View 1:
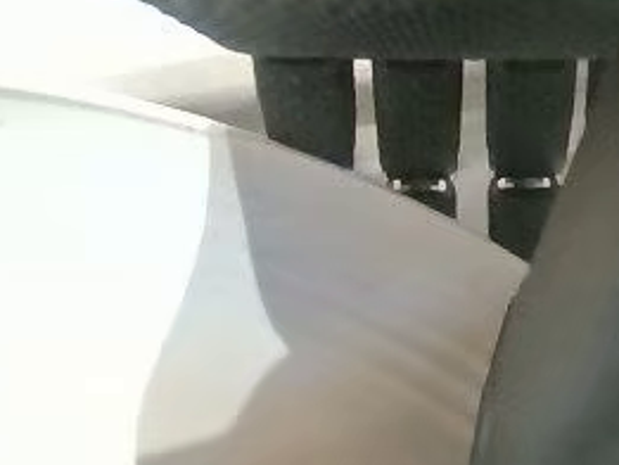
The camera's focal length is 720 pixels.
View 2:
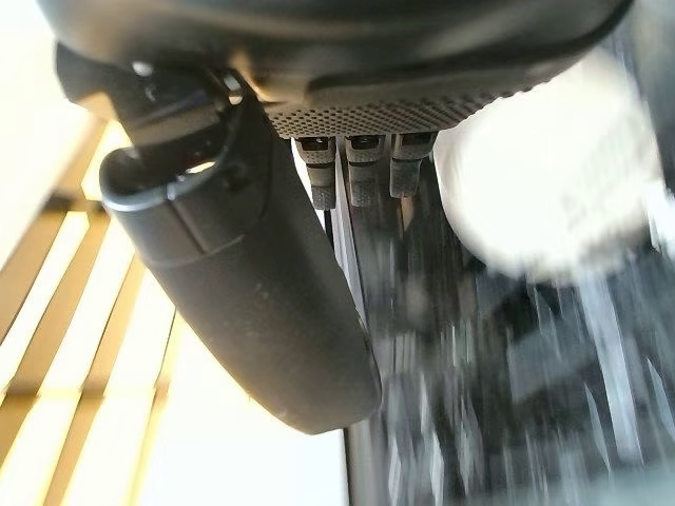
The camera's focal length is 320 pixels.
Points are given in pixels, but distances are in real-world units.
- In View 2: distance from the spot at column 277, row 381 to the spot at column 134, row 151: 5.7 centimetres
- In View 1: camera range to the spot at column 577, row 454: 6.3 centimetres
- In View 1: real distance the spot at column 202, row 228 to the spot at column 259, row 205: 0.9 centimetres
